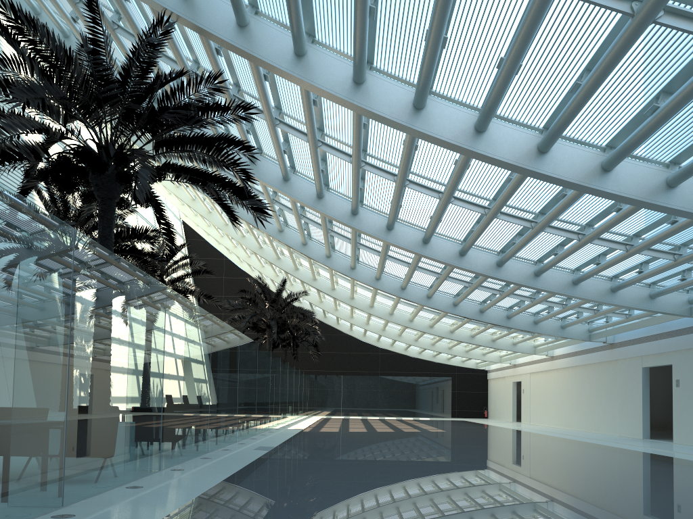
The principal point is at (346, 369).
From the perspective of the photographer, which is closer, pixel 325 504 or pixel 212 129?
pixel 325 504

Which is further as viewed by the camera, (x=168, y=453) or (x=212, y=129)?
(x=212, y=129)

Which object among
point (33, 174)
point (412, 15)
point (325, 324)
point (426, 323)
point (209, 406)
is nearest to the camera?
point (412, 15)

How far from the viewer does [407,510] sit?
593 cm

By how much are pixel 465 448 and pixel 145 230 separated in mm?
9830

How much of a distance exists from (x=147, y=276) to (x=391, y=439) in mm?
10417

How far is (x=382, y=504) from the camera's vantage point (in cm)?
625

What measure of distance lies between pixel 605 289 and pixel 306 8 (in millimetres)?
9920

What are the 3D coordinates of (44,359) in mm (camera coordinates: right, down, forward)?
(-2624, -87, 5124)

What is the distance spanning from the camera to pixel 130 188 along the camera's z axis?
9920 mm

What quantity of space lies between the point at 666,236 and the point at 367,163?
5.65 m

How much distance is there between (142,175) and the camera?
778cm

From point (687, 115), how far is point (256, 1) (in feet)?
20.0

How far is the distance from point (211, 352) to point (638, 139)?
25.6 ft

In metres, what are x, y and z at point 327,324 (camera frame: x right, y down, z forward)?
(-1.23, -2.99, 39.09)

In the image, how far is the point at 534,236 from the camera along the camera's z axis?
11.9 m

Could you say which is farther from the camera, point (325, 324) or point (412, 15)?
point (325, 324)

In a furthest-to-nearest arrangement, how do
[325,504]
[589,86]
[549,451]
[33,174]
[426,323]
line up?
[426,323]
[549,451]
[33,174]
[589,86]
[325,504]

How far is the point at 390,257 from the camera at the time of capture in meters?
17.8

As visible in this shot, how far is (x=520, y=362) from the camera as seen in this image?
31806 mm

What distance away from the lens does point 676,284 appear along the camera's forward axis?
13343mm

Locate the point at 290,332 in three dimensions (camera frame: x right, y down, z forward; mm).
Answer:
(-2758, -1797, 29143)

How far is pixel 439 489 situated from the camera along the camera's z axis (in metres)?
7.38
